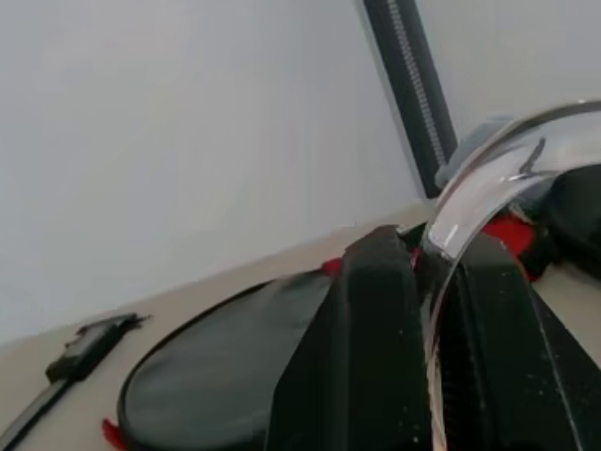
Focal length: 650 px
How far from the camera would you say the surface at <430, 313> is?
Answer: ~7.9 centimeters
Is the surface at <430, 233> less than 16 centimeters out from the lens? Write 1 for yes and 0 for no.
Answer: 1
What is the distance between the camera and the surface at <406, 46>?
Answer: ~75.0 centimeters
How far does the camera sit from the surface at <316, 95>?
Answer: ~78.3 centimeters
